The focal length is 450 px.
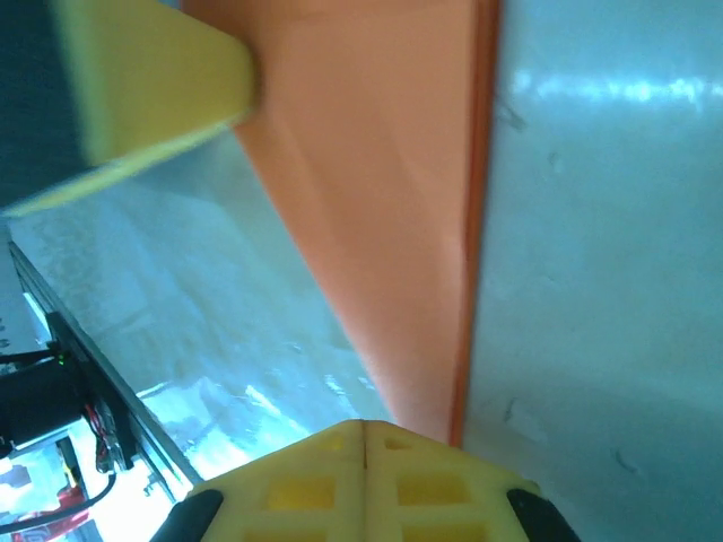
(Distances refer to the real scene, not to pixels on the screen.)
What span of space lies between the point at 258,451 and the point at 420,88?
147 mm

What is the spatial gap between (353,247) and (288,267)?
0.090ft

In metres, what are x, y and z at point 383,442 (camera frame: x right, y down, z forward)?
(0.004, 0.030, 0.080)

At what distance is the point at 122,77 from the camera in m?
0.082

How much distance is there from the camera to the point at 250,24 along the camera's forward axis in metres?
0.101

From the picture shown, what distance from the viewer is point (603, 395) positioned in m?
0.067

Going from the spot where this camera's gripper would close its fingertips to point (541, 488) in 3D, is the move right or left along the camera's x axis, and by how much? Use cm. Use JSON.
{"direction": "right", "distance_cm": 3.2}

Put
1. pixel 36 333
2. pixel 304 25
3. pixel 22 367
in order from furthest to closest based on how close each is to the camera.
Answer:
pixel 36 333, pixel 22 367, pixel 304 25

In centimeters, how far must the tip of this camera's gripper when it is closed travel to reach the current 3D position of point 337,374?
2.6

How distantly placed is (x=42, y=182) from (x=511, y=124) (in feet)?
0.278

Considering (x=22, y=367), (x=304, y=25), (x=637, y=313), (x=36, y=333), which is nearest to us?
(x=637, y=313)

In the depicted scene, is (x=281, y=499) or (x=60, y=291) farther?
(x=60, y=291)

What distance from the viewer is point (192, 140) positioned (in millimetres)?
98

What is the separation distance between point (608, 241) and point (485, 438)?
4.6 centimetres

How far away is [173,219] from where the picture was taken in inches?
6.50

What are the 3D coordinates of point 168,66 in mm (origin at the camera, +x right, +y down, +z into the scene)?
(-38, -42, 87)

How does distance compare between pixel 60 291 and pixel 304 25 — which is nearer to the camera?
pixel 304 25

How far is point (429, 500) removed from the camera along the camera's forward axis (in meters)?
0.072

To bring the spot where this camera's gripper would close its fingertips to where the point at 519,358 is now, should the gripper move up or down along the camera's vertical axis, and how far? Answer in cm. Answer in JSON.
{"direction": "up", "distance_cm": 2.1}

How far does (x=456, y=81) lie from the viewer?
0.226 ft

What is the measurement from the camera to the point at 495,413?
8.3 centimetres

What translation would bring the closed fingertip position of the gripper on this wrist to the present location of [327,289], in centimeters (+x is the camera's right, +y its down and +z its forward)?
(-0.9, -3.2, 1.6)

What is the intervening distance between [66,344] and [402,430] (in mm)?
434

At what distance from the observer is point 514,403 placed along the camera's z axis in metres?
0.079

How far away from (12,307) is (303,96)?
2.317 ft

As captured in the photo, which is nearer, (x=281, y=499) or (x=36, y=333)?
(x=281, y=499)

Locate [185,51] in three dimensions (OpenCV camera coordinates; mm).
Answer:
(-36, -45, 89)
